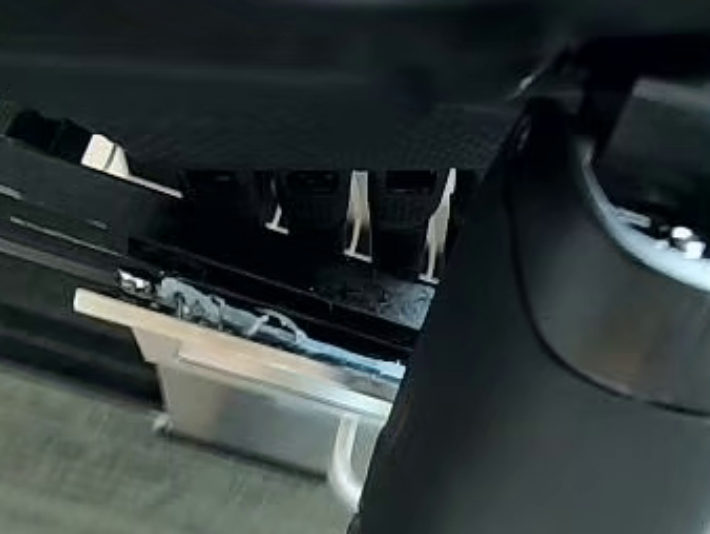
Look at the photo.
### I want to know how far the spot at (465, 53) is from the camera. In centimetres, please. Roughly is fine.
Around 6 cm

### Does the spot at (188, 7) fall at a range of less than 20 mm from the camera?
No

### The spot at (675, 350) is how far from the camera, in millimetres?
Around 61 mm

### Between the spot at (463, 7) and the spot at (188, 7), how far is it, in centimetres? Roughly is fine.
Around 2 cm

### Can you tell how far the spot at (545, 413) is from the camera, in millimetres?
Around 69 mm

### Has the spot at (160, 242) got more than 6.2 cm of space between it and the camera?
Yes

